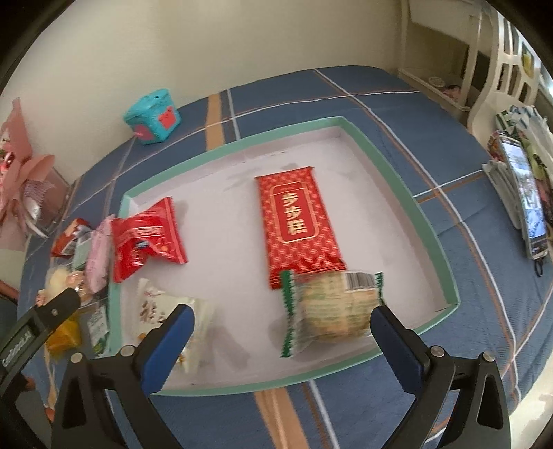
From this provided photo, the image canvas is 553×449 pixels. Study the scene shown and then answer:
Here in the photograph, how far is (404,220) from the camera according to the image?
0.541 feet

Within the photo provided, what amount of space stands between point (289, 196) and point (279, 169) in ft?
0.167

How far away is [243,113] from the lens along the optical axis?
285 mm

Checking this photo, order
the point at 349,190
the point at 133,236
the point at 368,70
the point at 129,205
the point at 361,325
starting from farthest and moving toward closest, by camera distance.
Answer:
1. the point at 368,70
2. the point at 129,205
3. the point at 349,190
4. the point at 133,236
5. the point at 361,325

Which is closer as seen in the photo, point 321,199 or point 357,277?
point 357,277

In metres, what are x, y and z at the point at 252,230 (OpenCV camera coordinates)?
(-0.025, -0.011, 0.191)

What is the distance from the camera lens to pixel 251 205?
0.669ft

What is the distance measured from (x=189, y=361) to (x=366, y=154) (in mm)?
251

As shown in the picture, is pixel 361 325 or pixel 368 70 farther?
pixel 368 70

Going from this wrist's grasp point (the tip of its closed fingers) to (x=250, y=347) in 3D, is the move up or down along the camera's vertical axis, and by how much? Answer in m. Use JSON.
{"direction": "down", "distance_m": 0.043}

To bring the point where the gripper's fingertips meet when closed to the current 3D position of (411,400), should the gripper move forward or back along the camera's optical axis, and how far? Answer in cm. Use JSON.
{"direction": "back", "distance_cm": 2.3}

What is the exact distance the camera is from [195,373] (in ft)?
0.463

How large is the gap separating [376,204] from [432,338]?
0.427ft

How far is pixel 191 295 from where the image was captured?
0.566 ft

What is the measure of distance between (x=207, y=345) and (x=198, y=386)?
0.038m

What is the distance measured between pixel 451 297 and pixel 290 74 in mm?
482

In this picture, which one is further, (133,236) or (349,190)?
(349,190)

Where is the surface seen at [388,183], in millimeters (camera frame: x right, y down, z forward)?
(101, -55, 174)

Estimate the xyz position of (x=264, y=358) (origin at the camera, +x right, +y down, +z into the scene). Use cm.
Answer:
(-1.2, 8.6, 14.2)

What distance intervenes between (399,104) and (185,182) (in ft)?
1.165

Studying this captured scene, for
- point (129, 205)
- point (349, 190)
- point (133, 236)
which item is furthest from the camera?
point (129, 205)

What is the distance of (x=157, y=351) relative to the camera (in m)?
0.065

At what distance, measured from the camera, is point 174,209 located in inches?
8.63

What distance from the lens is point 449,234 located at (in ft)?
0.520

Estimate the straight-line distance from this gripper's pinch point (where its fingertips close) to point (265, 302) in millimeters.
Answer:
36

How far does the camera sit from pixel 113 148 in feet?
1.181

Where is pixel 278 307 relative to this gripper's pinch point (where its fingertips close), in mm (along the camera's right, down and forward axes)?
(-3, 13, 28)
